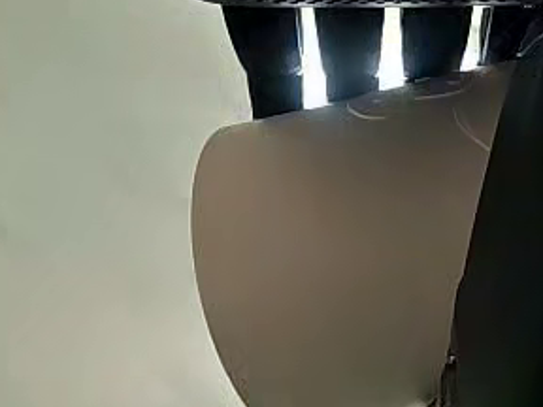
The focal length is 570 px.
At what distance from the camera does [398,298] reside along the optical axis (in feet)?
0.32

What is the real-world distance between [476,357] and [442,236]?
0.02m

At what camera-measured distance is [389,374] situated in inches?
3.96

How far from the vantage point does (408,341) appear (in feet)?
0.32

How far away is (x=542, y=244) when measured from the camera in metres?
0.06

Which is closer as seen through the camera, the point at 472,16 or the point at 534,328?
the point at 534,328

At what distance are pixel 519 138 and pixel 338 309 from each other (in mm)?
48

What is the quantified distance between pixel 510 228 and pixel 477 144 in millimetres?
25

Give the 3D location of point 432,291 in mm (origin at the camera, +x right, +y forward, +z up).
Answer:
(26, 93, -14)

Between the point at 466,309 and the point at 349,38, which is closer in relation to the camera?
the point at 466,309

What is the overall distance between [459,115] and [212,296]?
2.18 inches

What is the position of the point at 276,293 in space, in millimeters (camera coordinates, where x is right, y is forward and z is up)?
(1, 105, -15)

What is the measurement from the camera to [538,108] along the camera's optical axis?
2.39 inches

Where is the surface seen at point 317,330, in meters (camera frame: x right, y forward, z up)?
(0.008, 0.104, -0.022)

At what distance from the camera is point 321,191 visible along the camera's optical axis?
0.10 meters

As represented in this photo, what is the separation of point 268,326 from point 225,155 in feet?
0.11

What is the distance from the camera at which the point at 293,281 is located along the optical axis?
0.10m

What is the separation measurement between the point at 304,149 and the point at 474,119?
3.1cm

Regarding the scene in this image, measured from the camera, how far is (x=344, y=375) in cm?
10.4

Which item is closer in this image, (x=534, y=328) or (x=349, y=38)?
(x=534, y=328)

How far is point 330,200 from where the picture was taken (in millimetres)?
100
